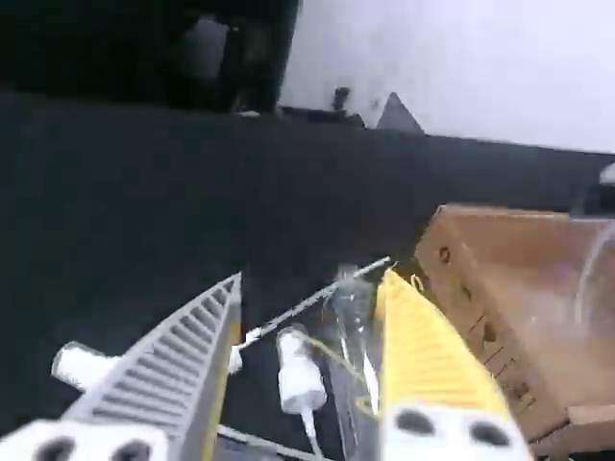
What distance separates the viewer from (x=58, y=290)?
266 millimetres

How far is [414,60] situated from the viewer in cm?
138.3

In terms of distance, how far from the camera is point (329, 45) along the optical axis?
1653 millimetres

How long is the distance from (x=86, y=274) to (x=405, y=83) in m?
1.350

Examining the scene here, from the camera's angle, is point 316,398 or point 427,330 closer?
point 427,330

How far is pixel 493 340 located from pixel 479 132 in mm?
988

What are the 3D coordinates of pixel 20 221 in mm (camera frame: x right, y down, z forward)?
(-193, -2, 307)

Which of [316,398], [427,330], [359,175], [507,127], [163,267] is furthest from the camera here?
[507,127]

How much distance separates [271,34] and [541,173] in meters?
1.033

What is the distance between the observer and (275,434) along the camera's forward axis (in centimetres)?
22.4

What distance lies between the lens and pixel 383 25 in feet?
4.950

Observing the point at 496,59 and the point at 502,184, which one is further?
the point at 496,59

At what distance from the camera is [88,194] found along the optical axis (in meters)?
0.341

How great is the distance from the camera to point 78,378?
0.739ft

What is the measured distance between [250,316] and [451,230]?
0.157 metres

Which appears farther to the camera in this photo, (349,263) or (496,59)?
(496,59)

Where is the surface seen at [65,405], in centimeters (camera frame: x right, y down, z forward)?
(-11.3, 8.9, 21.5)

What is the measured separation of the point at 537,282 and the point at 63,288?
35.0 centimetres

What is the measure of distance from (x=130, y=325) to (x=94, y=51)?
56.3 centimetres

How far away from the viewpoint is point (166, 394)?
0.275ft

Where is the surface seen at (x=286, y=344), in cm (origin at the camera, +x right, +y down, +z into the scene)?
(-0.6, 7.2, 26.4)

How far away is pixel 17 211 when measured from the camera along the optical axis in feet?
1.030

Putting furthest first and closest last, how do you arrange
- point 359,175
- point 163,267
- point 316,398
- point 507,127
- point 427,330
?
point 507,127 → point 359,175 → point 163,267 → point 316,398 → point 427,330
